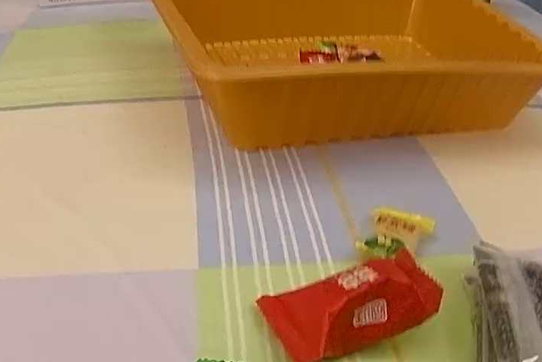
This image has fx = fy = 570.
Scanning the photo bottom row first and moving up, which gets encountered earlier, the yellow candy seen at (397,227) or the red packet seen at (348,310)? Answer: the red packet
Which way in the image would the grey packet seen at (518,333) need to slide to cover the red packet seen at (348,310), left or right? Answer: left
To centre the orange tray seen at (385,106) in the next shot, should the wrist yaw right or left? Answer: right
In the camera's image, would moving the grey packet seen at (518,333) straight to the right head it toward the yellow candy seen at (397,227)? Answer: no
